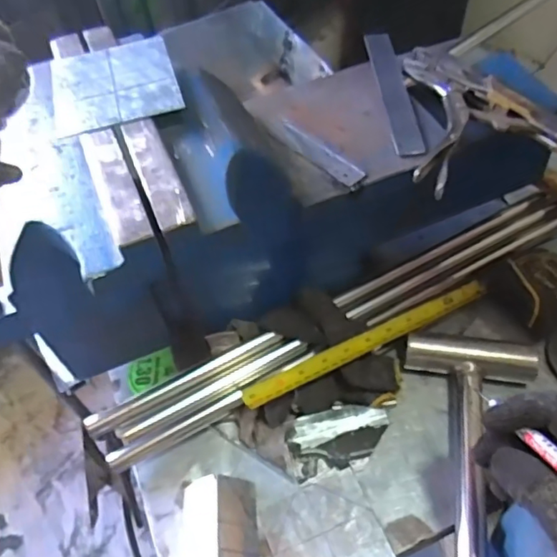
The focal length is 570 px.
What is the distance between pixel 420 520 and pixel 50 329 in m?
0.350

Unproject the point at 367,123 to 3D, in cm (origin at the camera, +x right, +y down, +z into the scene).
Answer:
(8.0, -13.9, 51.3)

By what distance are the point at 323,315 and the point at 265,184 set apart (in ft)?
0.535

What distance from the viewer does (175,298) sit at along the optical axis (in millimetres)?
509

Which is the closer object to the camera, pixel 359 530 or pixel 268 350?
pixel 359 530

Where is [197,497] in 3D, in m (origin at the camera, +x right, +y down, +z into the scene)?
(-0.070, 0.190, 0.494)

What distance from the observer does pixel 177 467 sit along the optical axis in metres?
0.528

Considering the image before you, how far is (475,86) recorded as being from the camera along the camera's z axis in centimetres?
53.2

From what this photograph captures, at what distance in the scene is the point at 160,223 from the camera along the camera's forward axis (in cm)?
35.5

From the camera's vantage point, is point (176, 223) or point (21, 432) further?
point (21, 432)

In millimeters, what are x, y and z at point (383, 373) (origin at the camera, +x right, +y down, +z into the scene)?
(98, 88, 531)

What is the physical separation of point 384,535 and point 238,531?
122mm

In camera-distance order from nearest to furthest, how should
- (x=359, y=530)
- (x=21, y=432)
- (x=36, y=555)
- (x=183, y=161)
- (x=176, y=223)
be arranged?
(x=176, y=223)
(x=183, y=161)
(x=359, y=530)
(x=36, y=555)
(x=21, y=432)

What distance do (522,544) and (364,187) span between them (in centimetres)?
30.4

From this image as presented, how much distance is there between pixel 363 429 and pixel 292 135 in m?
0.279

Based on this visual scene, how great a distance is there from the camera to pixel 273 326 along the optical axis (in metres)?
0.572

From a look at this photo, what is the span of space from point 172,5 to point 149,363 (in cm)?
93.5

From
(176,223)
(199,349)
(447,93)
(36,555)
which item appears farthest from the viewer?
(36,555)

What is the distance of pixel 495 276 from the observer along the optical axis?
59.1cm

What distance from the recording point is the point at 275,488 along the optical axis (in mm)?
508

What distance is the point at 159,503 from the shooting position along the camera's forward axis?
50.7 centimetres

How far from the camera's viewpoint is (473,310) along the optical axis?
2.008 ft

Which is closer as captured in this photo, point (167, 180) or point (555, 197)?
point (167, 180)
